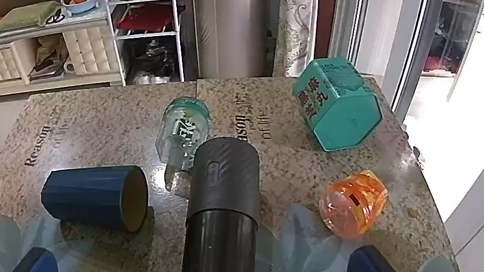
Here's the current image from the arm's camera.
Who's closer to the camera, the white shelf rack at 109,4 or the cup at 109,197?
cup

Does the cup at 109,197 measure less than 1 in from side to side?
No

